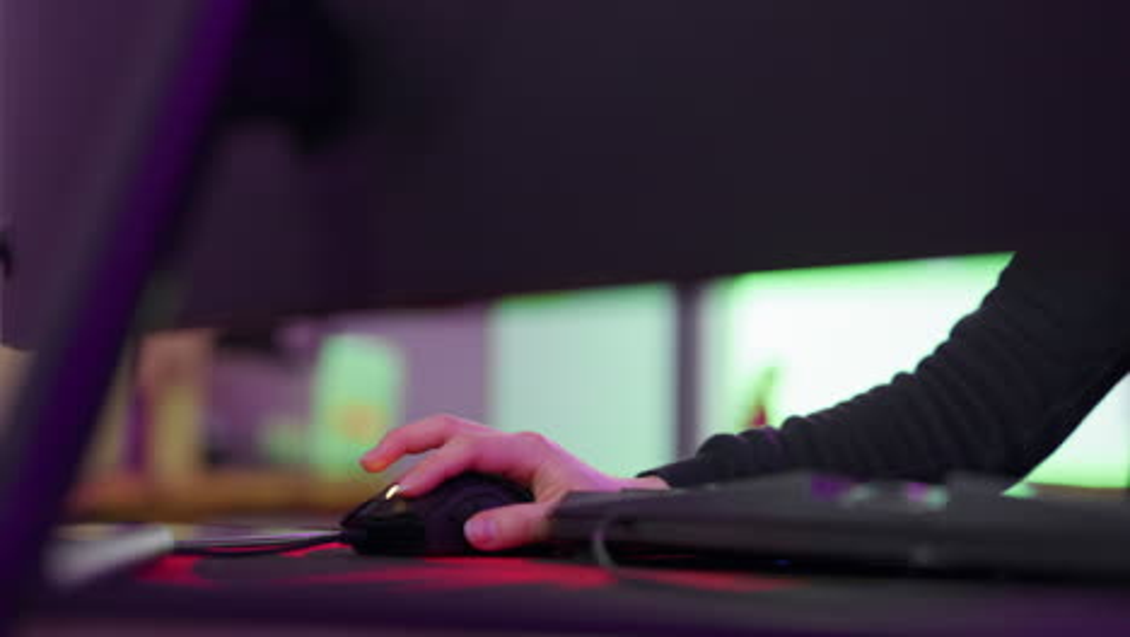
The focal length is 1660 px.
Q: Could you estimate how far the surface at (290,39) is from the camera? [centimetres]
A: around 74 cm
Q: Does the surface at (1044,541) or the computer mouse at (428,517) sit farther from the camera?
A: the computer mouse at (428,517)
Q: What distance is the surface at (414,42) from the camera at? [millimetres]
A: around 731 mm
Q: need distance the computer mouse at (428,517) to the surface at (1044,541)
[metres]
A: around 0.35 m
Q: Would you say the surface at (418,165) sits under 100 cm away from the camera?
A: yes
